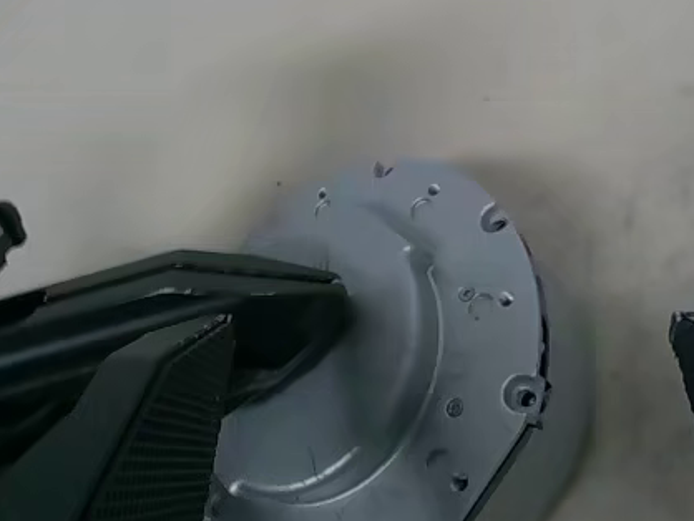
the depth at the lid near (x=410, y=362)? 11.9 cm
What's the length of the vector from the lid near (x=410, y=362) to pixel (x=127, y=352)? 5.5 cm
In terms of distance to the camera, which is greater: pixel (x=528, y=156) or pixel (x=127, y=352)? Pixel (x=528, y=156)
